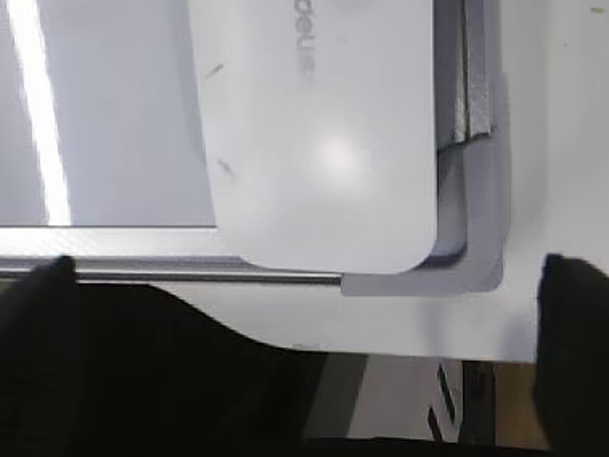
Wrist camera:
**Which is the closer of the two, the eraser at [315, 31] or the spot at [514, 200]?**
Pretty sure it's the eraser at [315, 31].

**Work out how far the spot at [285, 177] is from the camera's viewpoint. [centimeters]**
That's 20.5 centimeters.

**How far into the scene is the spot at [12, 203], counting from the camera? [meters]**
0.263 meters.

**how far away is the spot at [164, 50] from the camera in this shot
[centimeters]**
About 23.2 centimeters from the camera.

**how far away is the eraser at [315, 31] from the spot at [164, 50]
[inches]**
Straight line: 2.5 inches.

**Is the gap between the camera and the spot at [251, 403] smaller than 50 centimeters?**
yes

